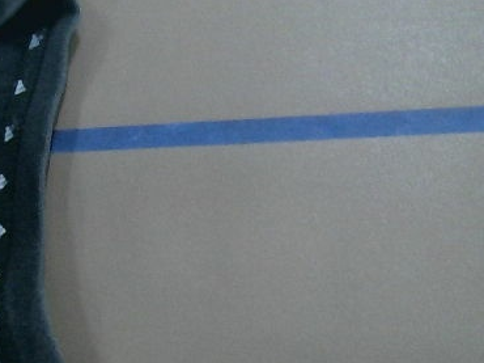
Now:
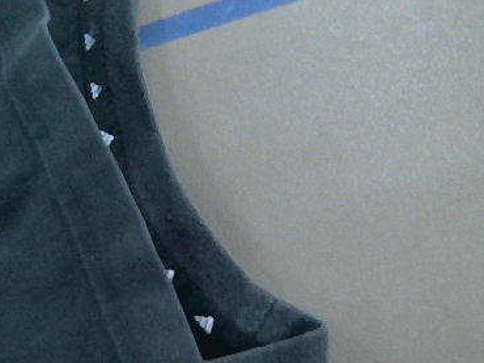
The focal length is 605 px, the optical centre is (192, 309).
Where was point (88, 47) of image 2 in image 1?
[6, 140]
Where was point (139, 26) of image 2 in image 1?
[56, 130]
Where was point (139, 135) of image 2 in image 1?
[24, 238]
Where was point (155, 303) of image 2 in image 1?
out of view
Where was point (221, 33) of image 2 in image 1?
[122, 158]
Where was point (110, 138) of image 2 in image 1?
[2, 231]
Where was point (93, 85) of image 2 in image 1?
[1, 177]
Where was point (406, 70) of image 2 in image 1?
[262, 238]
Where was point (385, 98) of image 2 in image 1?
[237, 259]
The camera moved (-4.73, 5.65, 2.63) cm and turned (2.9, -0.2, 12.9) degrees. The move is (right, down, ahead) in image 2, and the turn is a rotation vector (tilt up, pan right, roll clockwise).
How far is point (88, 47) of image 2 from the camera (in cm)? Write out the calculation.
In image 1: (6, 140)
Lens distortion: small
With the camera's turn undone = (6, 140) rotated by (-2.9, 0.2, -12.9) degrees = (-19, 217)
Disparity in y = 217 - 47 = 170 px
Pixels from centre = 217 - 309 = -92 px
Depth = (focal length * move down - pixels from centre * move ahead) / disparity = (605 * 5.65 - (-92) * 2.63) / 170 = (3418.25 - (-241.96)) / 170 = 3660.21 / 170 = 21.5 cm
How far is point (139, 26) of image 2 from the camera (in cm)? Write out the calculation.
In image 1: (56, 130)
Lens distortion: small
With the camera's turn undone = (56, 130) rotated by (-2.9, 0.2, -12.9) degrees = (27, 197)
Disparity in y = 197 - 26 = 171 px
Pixels from centre = 197 - 309 = -112 px
Depth = (focal length * move down - pixels from centre * move ahead) / disparity = (605 * 5.65 - (-112) * 2.63) / 171 = (3418.25 - (-294.56)) / 171 = 3712.81 / 171 = 21.7 cm
